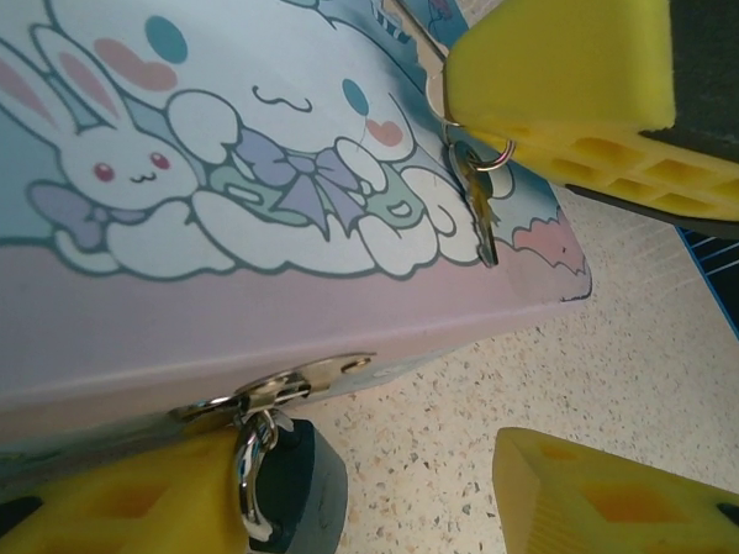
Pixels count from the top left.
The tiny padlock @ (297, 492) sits 8.5 centimeters from the camera.
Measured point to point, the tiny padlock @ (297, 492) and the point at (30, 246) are 6.2 centimeters apart.
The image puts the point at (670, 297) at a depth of 41.0 centimeters.
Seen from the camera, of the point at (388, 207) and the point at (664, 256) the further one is the point at (664, 256).
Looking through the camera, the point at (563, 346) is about 25.1 centimeters away.
